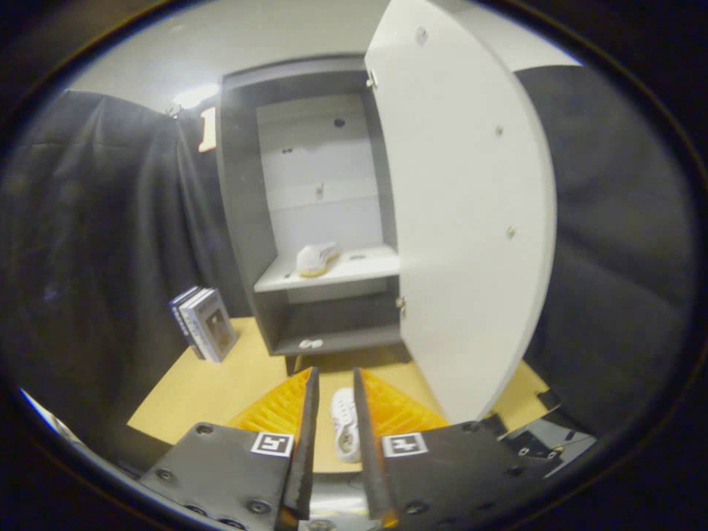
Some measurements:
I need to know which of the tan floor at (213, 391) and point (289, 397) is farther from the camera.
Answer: The tan floor at (213, 391) is farther.
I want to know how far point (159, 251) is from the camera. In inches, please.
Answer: Maybe 29.2in.
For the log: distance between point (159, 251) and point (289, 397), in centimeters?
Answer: roughly 99.5cm
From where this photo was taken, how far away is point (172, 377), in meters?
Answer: 0.567m.
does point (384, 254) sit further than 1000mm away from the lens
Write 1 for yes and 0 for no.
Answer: 0
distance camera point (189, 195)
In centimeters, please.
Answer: About 84.4cm.
